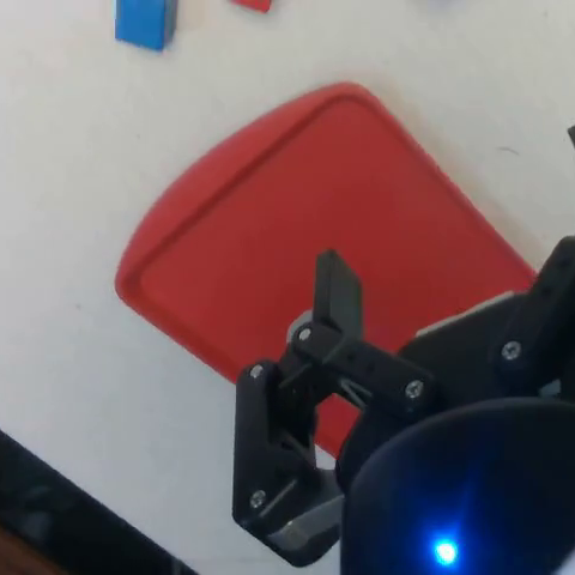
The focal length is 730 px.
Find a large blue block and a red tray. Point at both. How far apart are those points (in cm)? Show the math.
Large blue block: pixel (144, 20), depth ≈ 42.3 cm
Red tray: pixel (325, 174), depth ≈ 50.8 cm
Offset in the image plane ≈ 12.4 cm
Depth offset = 50.8 − 42.3 = 8.5 cm
Total distance = √(offset in the image plane² + depth offset²) = √(12.4² + 8.5²) = 15.0 cm
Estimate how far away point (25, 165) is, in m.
0.517
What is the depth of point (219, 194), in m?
0.507
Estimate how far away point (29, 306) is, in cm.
59.7
